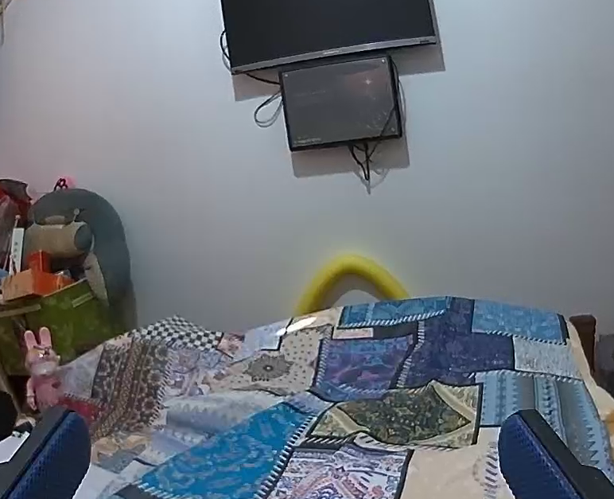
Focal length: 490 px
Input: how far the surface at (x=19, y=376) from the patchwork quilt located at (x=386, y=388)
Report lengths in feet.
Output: Around 5.1 ft, point to point.
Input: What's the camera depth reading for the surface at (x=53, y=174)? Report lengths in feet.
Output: The depth is 6.5 ft.
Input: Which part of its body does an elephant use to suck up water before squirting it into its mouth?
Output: Its trunk
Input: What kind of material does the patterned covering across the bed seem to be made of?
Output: Fabric
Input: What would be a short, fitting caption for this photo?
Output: Bedroom with a colorful patchwork bedspread
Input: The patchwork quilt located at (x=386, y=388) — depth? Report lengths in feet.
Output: The camera is 2.6 ft from the patchwork quilt located at (x=386, y=388).
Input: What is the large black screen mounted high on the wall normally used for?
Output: Watching shows or videos
